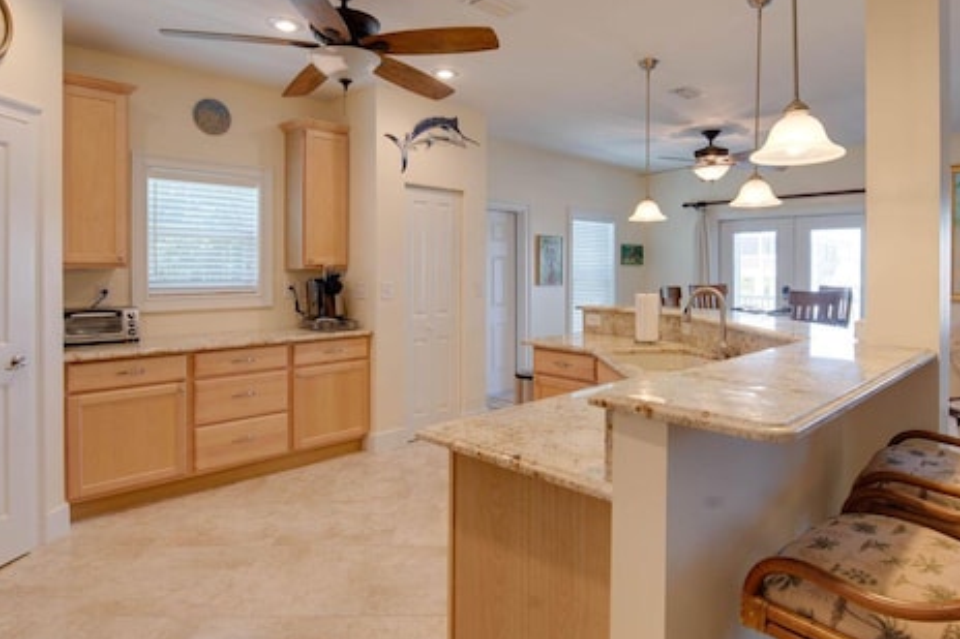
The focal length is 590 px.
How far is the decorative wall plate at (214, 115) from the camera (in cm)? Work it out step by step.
Edges: (192, 117), (232, 117)
Actual span: about 27.5 cm
Span in pixels = 232 - 192 = 40 px
Distance from the camera = focal length * actual span / span in pixels = 590 * 27.5 / 40 = 405.6 cm
